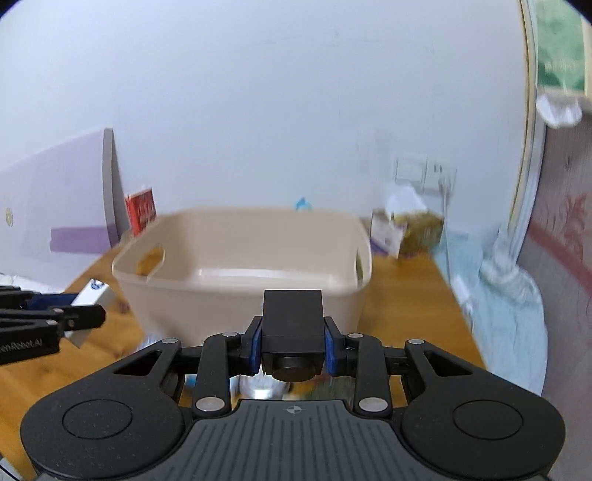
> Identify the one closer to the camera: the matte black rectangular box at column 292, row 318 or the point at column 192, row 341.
It's the matte black rectangular box at column 292, row 318.
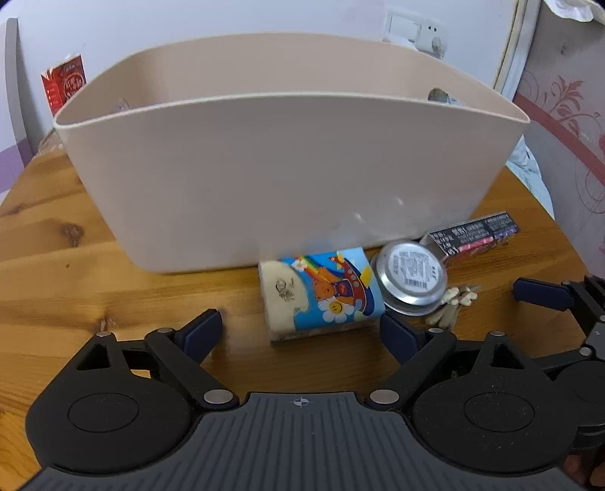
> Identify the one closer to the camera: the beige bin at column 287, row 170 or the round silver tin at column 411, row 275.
It's the beige bin.
